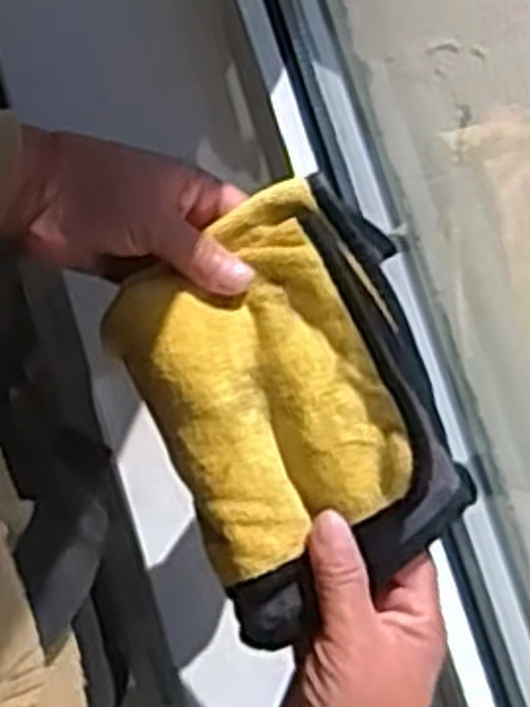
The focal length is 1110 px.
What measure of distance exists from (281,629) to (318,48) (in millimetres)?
322

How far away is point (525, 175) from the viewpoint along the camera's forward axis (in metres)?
0.508

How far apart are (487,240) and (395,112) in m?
0.186

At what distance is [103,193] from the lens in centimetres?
48.7

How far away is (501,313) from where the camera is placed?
0.500 metres

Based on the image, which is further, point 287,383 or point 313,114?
point 313,114

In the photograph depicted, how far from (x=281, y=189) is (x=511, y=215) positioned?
0.104 metres

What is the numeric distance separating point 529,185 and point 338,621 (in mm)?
209

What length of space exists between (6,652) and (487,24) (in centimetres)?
51.5

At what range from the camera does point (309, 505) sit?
1.642 feet

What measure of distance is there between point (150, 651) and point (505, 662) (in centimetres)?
24.9

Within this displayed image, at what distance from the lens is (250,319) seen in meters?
0.499

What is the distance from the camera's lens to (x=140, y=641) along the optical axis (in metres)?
0.831

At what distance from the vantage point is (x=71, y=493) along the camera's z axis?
472 millimetres

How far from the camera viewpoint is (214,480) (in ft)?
1.629

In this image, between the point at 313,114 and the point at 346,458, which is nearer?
the point at 346,458

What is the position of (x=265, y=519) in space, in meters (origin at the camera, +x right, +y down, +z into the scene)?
(0.000, 0.071, 0.496)

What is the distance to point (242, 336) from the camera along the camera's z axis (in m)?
0.497

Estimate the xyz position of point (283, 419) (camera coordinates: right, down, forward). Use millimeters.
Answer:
(8, 28, 499)

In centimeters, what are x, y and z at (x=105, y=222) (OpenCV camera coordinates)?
(-7.2, -5.8, 49.0)

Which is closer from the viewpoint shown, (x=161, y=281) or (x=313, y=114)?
(x=161, y=281)
